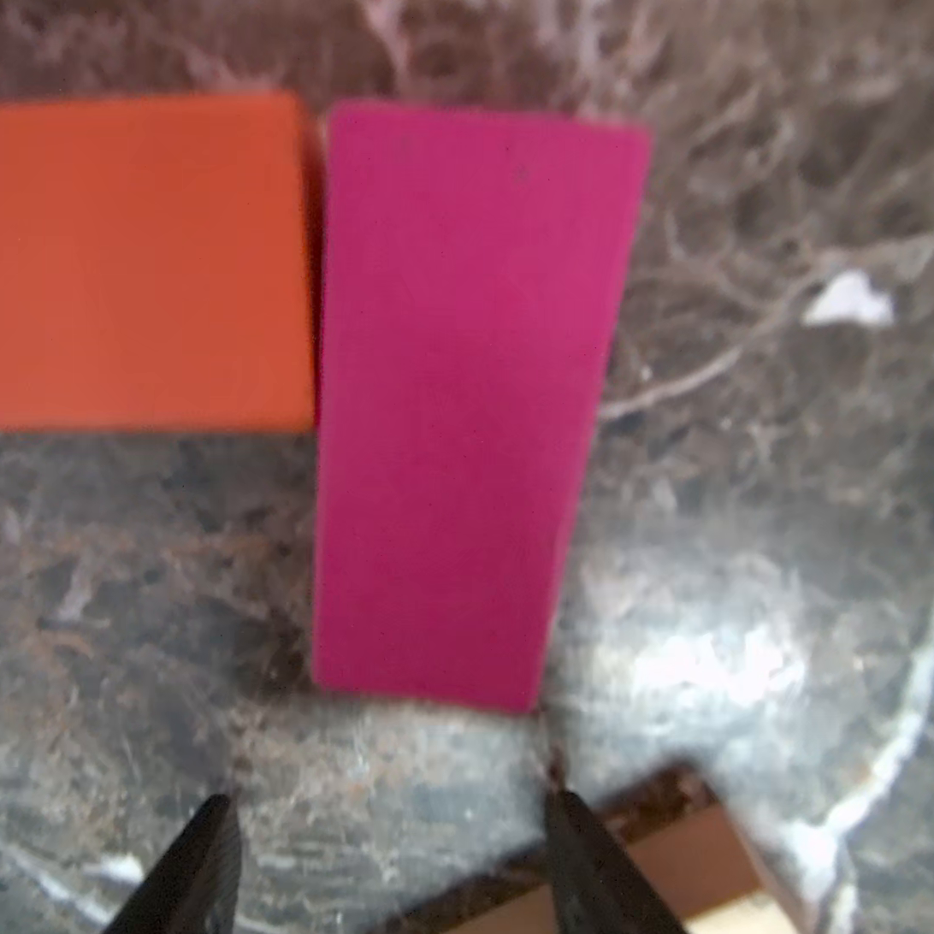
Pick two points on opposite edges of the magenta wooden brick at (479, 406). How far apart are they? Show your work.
Real size ≈ 2.8 cm
Endpoints: (321, 387), (594, 421)
Size in the image = √((594 − 321)² + (421 − 387)²) = 275 px
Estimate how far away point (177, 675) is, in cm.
9.2
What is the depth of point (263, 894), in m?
0.109
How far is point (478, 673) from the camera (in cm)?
7.0
